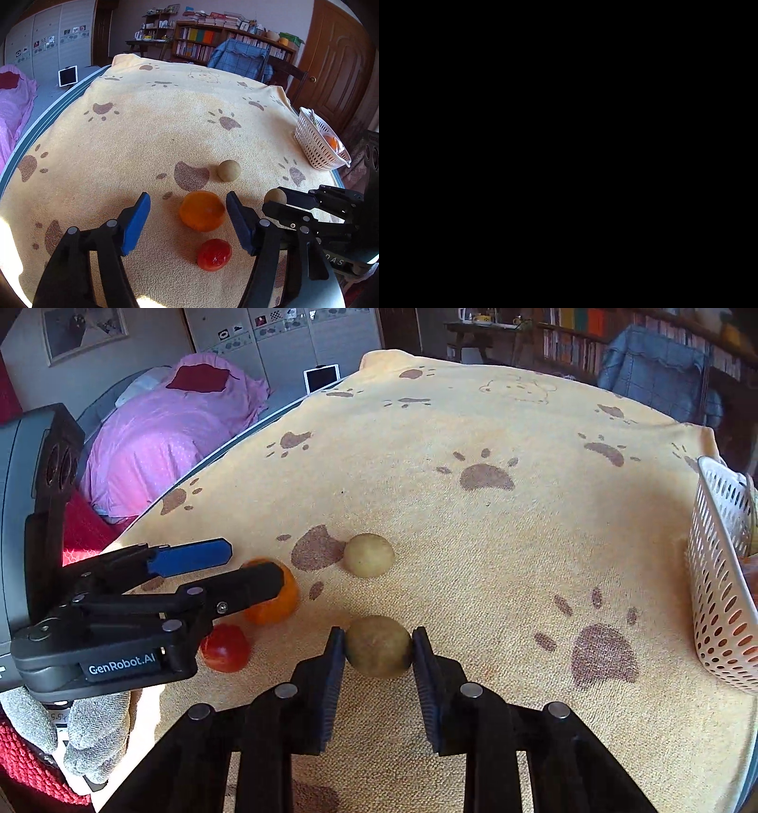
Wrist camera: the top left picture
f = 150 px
How wide does the hand have to open to take the matte tan round fruit at 229,170 in m? Round it. Just the number. 0.03
Give me the range from the camera to the fuzzy yellow paw-print towel at 165,123. In m, please. Round it. Just the number. 0.22
I need to know which of the small glossy red tomato-like fruit at 214,254 and the matte tan round fruit at 229,170 is farther from the camera. matte tan round fruit
